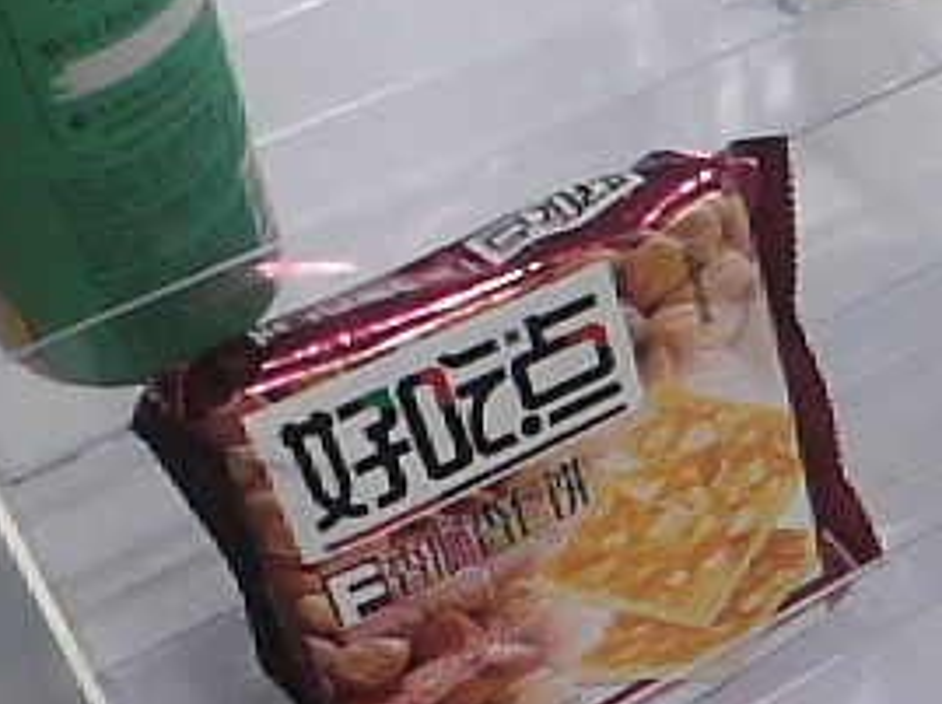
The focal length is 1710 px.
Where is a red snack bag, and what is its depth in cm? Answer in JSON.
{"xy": [509, 485], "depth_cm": 35.7}
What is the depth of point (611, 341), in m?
0.357
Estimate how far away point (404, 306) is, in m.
0.343
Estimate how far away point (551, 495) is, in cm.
36.4
